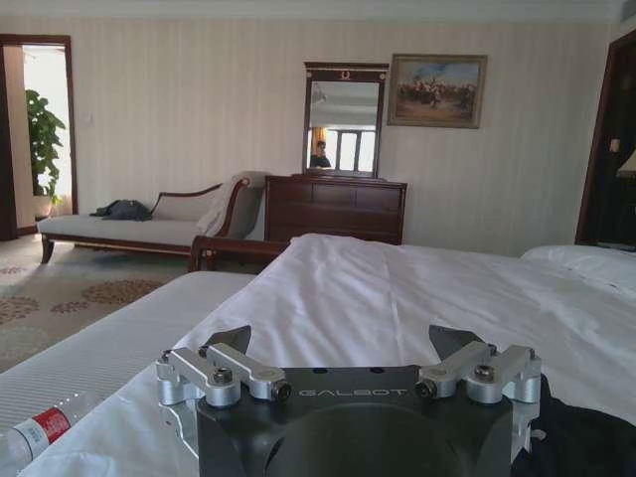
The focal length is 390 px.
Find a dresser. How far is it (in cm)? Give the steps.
Location: (335, 207)
Endpoints: (265, 210), (403, 210)
Span in the image = 403 - 265 = 138 px
True span: about 115.0 cm
Distance = focal length * true span / span in the image = 390 * 115.0 / 138 = 325.0 cm
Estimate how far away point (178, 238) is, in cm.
322.3
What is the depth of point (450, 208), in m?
3.594
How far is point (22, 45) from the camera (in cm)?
392.7
